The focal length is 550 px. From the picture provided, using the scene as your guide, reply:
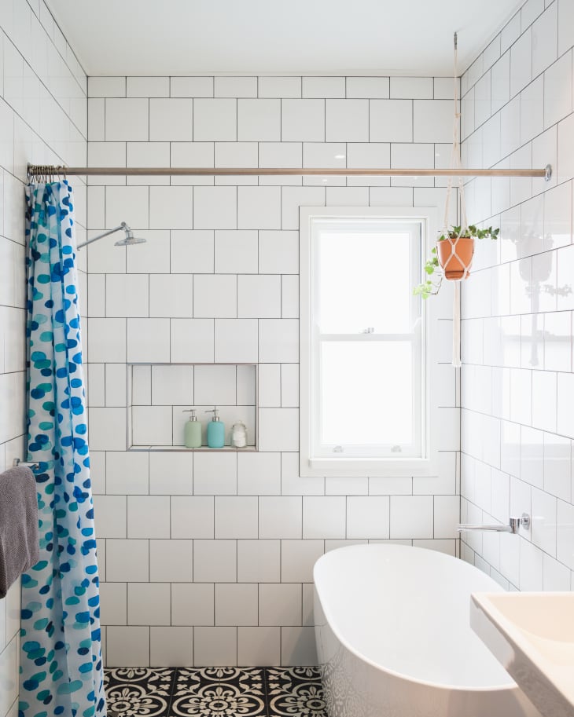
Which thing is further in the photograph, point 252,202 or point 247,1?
point 252,202

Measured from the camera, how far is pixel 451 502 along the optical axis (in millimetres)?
2742

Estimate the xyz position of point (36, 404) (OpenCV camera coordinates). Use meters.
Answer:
(-0.88, 0.16, 1.93)

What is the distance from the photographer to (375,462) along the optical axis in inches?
106

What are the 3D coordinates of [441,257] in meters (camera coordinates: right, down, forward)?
(0.60, -0.39, 2.13)

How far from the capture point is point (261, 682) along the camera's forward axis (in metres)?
2.57

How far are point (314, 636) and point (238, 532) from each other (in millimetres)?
619

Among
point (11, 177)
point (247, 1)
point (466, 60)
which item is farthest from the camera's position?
point (466, 60)

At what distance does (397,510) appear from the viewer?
273 centimetres

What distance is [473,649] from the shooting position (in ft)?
7.53

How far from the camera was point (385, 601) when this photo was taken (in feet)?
8.34

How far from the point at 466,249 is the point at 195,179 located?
1.34 meters

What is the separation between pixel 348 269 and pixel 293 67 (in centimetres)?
100

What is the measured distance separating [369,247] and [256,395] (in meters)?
0.96

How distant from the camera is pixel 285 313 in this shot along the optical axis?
2.69 meters

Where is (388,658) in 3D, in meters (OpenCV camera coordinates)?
(0.44, 1.30, 2.38)

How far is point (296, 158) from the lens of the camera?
2697 mm

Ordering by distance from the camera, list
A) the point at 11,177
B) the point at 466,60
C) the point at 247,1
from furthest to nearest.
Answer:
the point at 466,60 > the point at 247,1 > the point at 11,177

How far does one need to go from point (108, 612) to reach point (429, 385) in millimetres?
1925

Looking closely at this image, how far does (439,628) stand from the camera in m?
2.42

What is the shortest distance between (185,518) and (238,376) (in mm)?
743

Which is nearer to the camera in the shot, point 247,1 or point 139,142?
point 247,1

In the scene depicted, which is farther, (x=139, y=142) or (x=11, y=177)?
(x=139, y=142)
